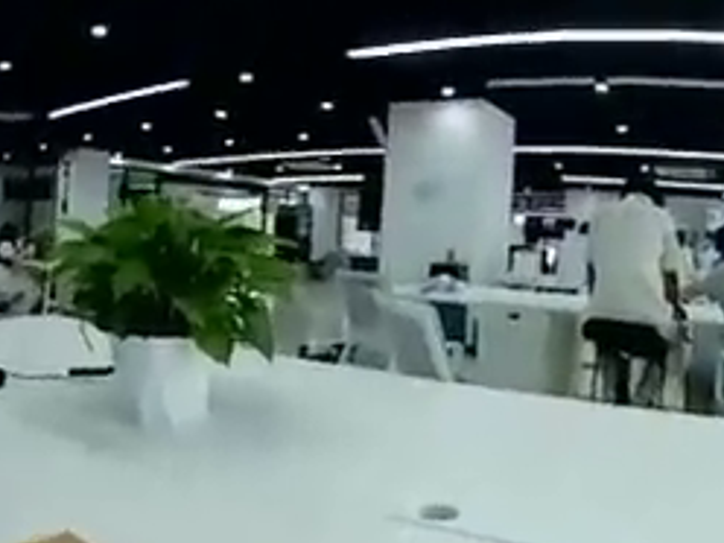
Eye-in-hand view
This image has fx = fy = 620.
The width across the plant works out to 18 cm.
